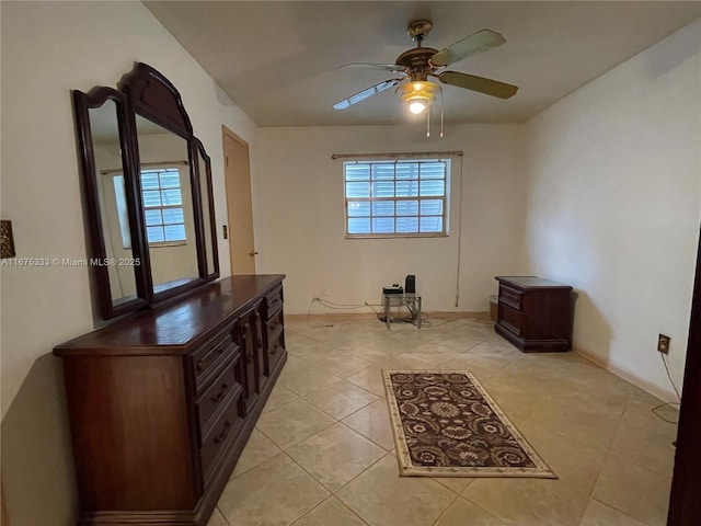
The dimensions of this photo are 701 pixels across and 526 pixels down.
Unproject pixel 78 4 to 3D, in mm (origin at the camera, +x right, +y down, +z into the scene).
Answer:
(-1108, -1050, 1334)

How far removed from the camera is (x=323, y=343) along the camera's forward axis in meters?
3.44

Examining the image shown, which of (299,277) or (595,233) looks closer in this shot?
(595,233)

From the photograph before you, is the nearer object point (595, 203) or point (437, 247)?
point (595, 203)

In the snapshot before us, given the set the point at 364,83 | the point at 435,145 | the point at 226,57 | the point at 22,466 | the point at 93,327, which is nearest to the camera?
the point at 22,466

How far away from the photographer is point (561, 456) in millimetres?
1723

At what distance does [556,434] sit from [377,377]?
1.24 meters

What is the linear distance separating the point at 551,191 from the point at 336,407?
3.12 meters

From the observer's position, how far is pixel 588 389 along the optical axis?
2418 mm

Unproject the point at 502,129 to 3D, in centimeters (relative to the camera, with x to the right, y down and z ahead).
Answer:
(186, -163, 402)

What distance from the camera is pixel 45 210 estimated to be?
1185 millimetres

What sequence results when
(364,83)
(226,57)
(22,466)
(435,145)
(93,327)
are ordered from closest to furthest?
(22,466) < (93,327) < (226,57) < (364,83) < (435,145)

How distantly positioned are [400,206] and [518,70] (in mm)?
1937

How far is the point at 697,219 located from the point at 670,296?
1.71 feet

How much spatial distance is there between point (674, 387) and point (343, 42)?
315 cm

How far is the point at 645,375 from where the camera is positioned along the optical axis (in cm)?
239

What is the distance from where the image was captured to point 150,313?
1.67 m

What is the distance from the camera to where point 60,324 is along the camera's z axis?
4.08 ft

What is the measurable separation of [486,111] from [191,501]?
4.05 metres

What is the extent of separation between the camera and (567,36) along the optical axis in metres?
2.12

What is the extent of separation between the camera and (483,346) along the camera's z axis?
329 cm

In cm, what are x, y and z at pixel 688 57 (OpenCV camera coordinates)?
(211, -128, 204)

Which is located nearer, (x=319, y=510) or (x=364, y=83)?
(x=319, y=510)
